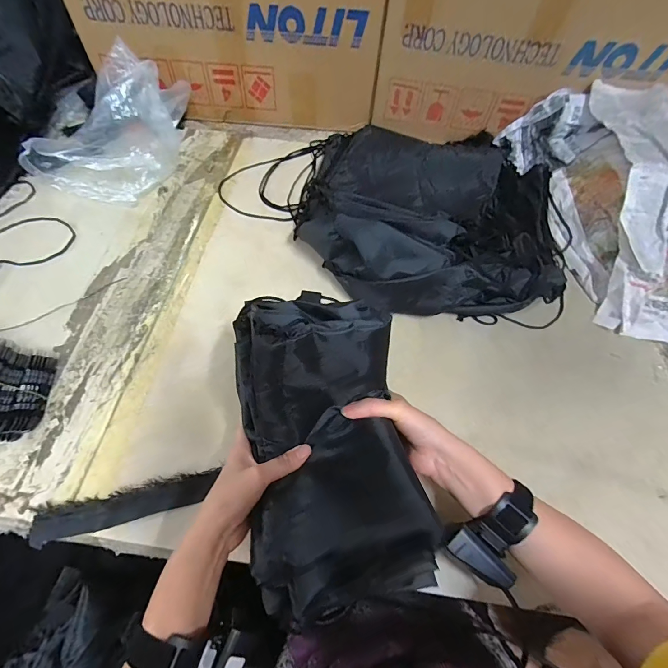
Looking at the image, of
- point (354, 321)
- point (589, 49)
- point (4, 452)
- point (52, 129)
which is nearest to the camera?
point (354, 321)

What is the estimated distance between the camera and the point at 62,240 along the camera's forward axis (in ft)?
1.935

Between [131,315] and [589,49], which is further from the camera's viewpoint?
[589,49]

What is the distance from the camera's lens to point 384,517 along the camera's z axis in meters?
0.264

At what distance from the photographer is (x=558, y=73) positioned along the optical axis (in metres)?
0.684

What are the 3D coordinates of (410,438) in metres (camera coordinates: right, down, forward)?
(0.079, 0.111, 0.364)

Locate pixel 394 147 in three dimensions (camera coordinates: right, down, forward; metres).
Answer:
(0.119, -0.364, 0.737)

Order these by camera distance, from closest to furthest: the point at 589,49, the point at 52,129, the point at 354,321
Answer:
1. the point at 354,321
2. the point at 589,49
3. the point at 52,129

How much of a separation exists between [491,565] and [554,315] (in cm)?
39.8

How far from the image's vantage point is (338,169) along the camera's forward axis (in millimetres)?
712

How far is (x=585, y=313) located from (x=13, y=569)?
4.142 feet

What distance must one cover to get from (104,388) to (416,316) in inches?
17.79

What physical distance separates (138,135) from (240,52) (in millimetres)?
256

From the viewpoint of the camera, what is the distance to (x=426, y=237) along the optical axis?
20.52 inches

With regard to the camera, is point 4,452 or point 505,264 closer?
point 4,452

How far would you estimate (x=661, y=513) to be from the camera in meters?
0.424

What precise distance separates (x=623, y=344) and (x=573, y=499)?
269mm

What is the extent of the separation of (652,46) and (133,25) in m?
0.910

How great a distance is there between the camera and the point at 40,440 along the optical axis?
1.351ft

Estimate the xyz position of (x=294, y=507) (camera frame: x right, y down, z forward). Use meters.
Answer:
(-0.034, 0.150, 0.292)

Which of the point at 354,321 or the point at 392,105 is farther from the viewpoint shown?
the point at 392,105

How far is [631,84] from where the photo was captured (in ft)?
2.231

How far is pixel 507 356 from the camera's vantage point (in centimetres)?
53.2
